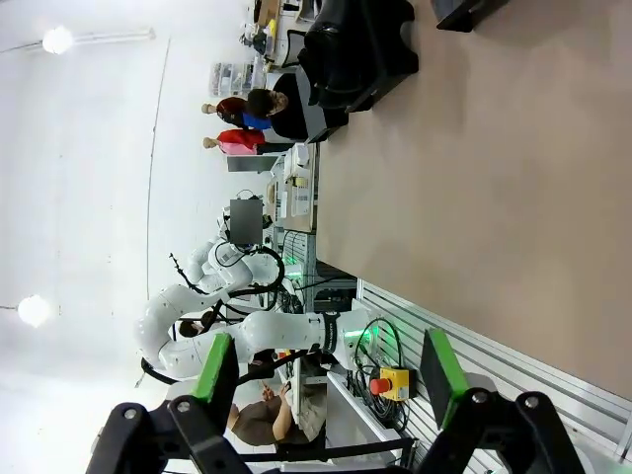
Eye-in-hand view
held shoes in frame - No.
